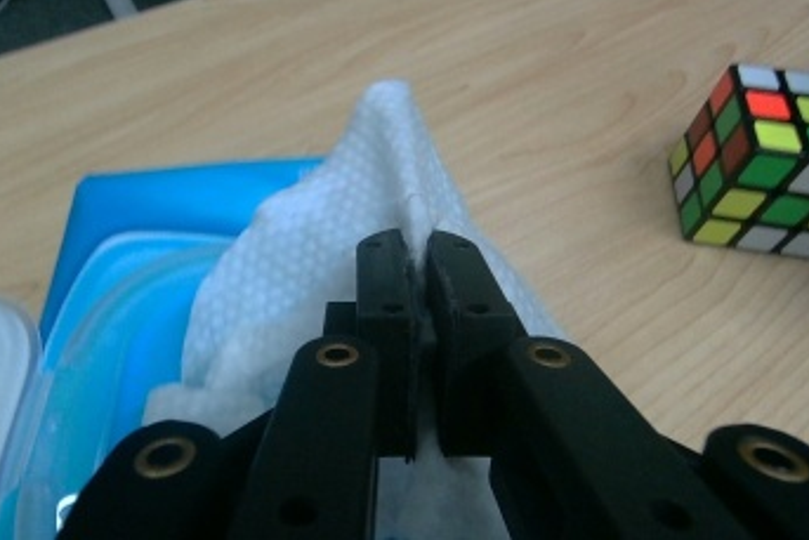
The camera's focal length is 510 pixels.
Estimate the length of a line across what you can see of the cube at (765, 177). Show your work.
Actual size: about 7.7 cm
Edges: (756, 251), (778, 71)
Apparent size = sqrt((778 - 756)^2 + (251 - 71)^2) = 181 px
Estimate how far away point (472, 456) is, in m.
0.081
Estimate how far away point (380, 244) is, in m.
0.100
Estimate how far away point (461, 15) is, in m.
0.349
